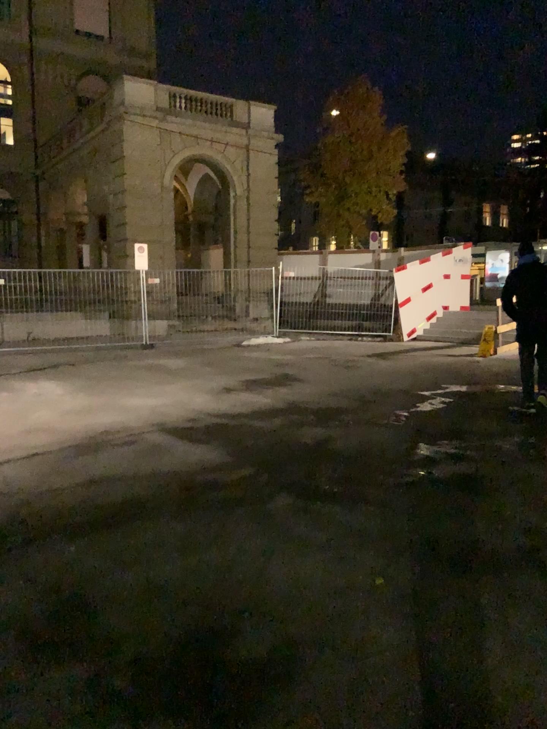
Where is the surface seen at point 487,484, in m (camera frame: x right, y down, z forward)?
(1.47, 0.87, 4.15)

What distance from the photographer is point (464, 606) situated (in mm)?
2641

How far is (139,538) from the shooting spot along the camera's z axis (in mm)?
3449

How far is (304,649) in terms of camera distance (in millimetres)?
2369

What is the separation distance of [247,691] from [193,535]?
4.52ft

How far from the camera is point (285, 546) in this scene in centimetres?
328

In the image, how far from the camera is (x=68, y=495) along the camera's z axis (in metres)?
4.18

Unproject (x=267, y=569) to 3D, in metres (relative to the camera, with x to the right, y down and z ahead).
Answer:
(-0.02, 1.06, 3.02)

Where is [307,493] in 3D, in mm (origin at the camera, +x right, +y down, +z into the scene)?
(241, 927, 4129)

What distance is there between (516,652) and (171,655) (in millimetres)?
1321

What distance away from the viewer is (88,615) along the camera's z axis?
2641mm

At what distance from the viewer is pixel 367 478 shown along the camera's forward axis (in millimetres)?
4379

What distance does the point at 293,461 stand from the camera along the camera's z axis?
4.81 m

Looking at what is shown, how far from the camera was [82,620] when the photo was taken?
259cm

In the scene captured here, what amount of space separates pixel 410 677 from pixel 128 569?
1.50 m
